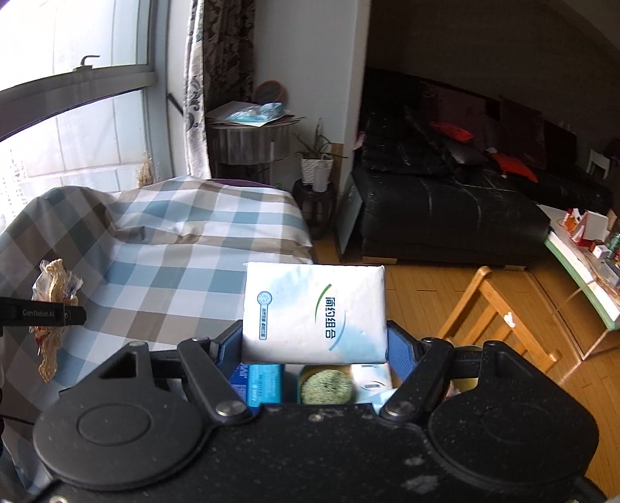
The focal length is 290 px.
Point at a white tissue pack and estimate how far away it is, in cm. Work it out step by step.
Location: (317, 315)
Endpoints: (243, 312), (384, 315)
Apparent span = √((384 − 243)² + (315 − 312)²) = 141 px
Real span ≈ 6.0 cm
Distance from the camera = focal length × real span ÷ apparent span = 290 × 6.0 ÷ 141 = 12.3 cm
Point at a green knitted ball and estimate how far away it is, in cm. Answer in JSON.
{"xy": [328, 386], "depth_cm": 31.2}
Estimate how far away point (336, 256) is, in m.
1.261
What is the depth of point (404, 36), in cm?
174.5
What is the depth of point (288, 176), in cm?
127.5
